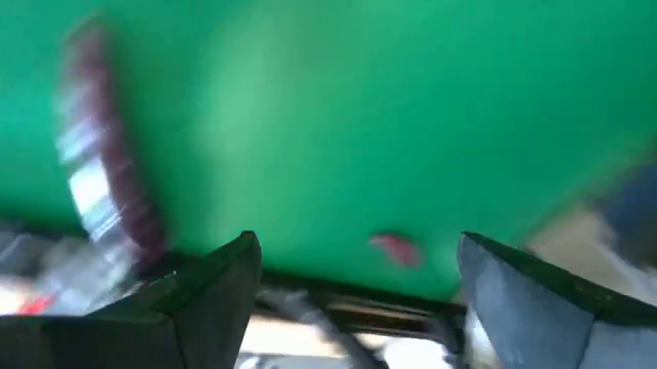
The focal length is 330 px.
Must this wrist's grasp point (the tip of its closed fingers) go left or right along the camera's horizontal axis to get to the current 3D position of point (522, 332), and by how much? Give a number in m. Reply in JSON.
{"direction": "right", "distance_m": 0.034}

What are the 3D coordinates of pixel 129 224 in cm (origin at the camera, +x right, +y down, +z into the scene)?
(-14.2, 2.6, 23.2)

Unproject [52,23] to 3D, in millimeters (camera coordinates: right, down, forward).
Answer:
(-140, -83, 165)

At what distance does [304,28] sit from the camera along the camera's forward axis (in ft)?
0.62

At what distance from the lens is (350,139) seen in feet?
0.81

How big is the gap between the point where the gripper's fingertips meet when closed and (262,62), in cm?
13.9

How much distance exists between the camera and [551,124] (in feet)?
0.92

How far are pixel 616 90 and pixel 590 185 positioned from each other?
12.1 centimetres

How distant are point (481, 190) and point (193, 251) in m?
0.27

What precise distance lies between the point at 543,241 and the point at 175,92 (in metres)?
0.44

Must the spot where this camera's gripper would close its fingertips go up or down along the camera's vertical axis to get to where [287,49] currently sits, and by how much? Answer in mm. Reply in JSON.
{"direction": "up", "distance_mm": 101}

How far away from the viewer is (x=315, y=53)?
0.658 feet

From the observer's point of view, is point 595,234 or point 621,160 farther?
point 595,234

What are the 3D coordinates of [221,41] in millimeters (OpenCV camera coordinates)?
(-62, -83, 186)

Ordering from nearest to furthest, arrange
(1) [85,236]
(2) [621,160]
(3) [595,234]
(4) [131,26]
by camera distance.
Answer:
(4) [131,26] < (1) [85,236] < (2) [621,160] < (3) [595,234]

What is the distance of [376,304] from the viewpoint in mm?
398

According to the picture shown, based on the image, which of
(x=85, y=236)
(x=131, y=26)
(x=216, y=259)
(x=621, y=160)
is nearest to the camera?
(x=216, y=259)

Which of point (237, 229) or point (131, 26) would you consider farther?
point (237, 229)

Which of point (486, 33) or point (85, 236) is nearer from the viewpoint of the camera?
point (486, 33)

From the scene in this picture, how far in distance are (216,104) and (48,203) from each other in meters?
0.14

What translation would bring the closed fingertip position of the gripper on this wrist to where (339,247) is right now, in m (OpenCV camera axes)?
(-0.002, 0.040, 0.224)

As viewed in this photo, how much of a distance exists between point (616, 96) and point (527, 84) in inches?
3.66

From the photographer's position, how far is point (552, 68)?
0.24 metres

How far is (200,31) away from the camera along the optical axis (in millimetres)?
181

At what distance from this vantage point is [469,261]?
0.326ft

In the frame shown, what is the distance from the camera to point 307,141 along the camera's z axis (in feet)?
0.80
